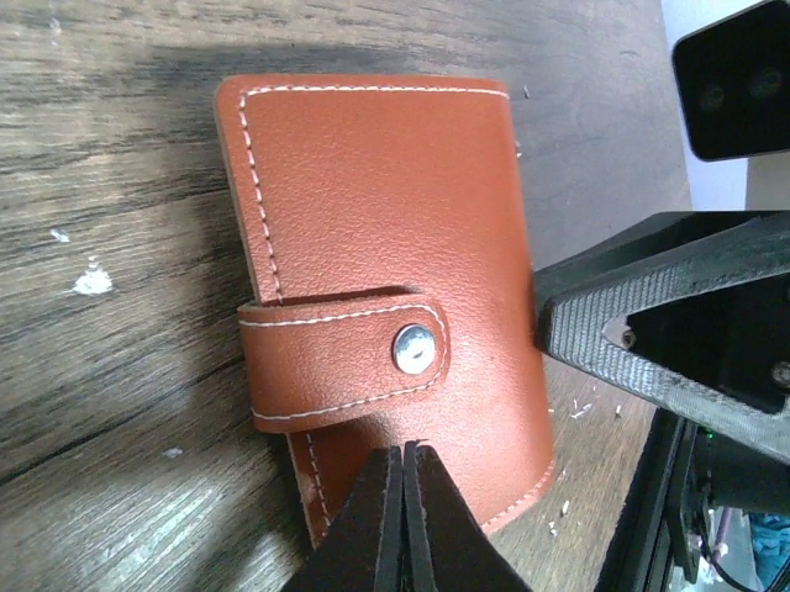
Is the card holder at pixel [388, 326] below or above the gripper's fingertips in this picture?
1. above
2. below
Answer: 1
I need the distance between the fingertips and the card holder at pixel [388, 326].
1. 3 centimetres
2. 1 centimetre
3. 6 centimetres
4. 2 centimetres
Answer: 1
